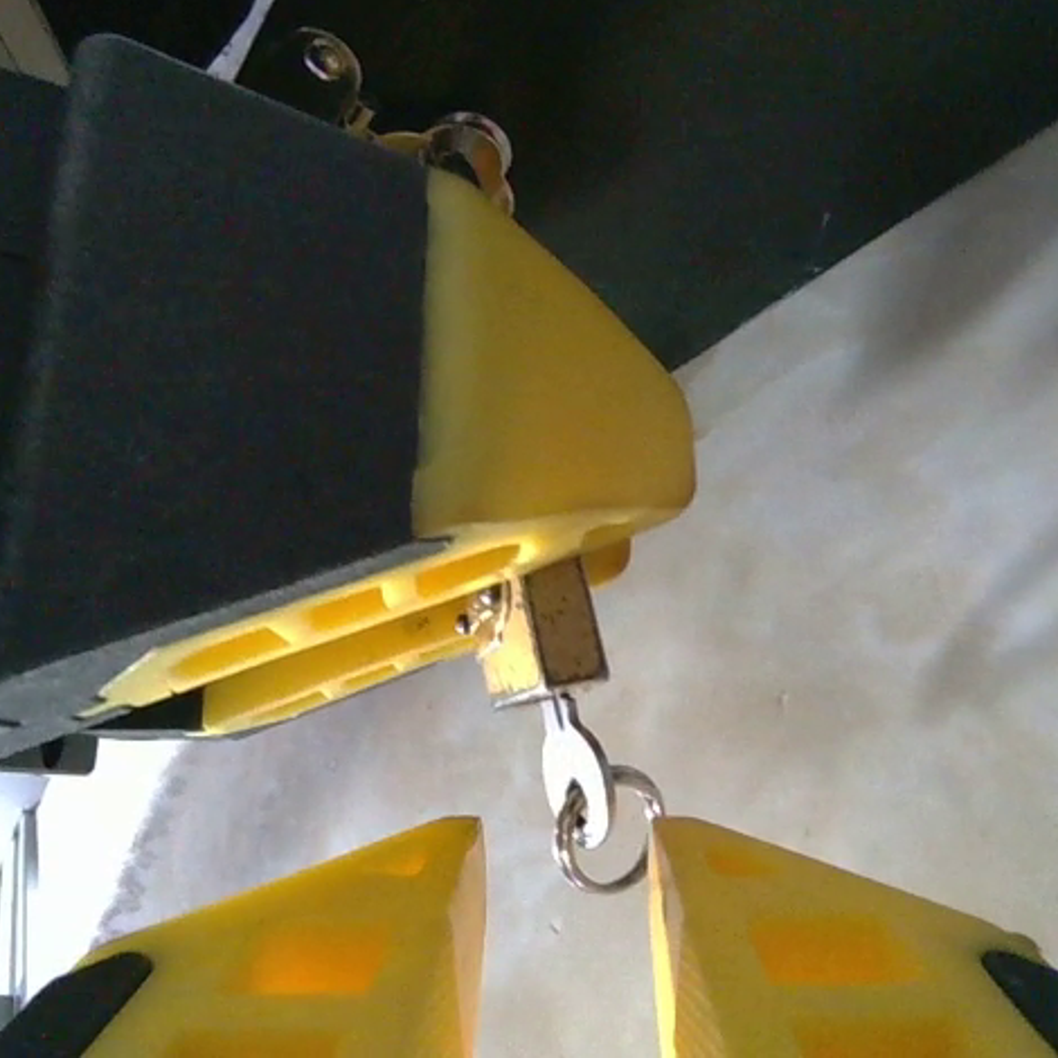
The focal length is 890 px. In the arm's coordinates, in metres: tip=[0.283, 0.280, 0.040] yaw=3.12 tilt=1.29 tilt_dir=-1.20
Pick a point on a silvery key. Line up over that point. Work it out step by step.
Silvery key: at (568, 766)
Spot straight below the gripper: (569, 861)
Error right in the image: about 0.000 m
Error up in the image: about 0.010 m
Image right, in the arm's axes = (cos(yaw), sin(yaw)) = (cos(3.12), sin(3.12)) = (-1.000, 0.022)
Image up, in the arm's axes = (-sin(yaw), cos(yaw)) = (-0.022, -1.000)
Move = error right * image right + error up * image up = 0.000 * (-1.000, 0.022) + 0.010 * (-0.022, -1.000) = (0.000, -0.010) m
New position = tip + move = (0.283, 0.280) + (0.000, -0.010) = (0.283, 0.270) m
Distance to move = sqrt(0.000^2 + (-0.010)^2) = 0.010 m
Lined up before the move (within 0.02 m)? 0.010 < 0.02, so yes
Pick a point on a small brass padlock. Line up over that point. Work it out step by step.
Small brass padlock: at (563, 626)
Spot straight below the gripper: (569, 861)
Error right in the image: about 0.011 m
Error up in the image: about 0.020 m
Image right, in the arm's axes = (cos(yaw), sin(yaw)) = (cos(3.12), sin(3.12)) = (-1.000, 0.022)
Image up, in the arm's axes = (-sin(yaw), cos(yaw)) = (-0.022, -1.000)
Move = error right * image right + error up * image up = 0.011 * (-1.000, 0.022) + 0.020 * (-0.022, -1.000) = (-0.011, -0.020) m
New position = tip + move = (0.283, 0.280) + (-0.011, -0.020) = (0.272, 0.260) m
Distance to move = sqrt((-0.011)^2 + (-0.020)^2) = 0.023 m
Lined up before the move (within 0.02 m)? 0.023 >= 0.02, so no
